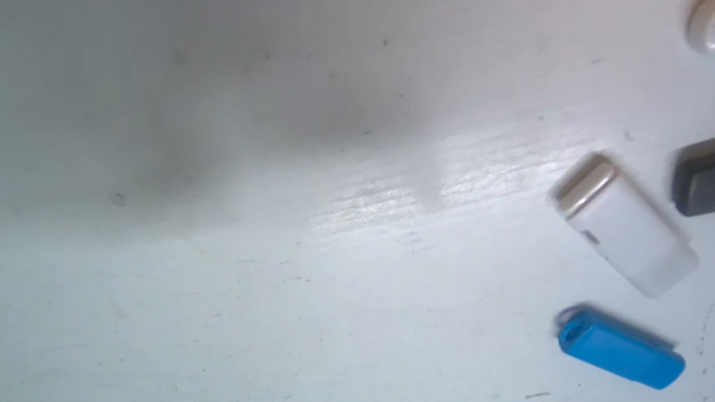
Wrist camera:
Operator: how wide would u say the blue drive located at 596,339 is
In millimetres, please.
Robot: 18 mm
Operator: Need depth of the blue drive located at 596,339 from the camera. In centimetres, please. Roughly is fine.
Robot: 15 cm
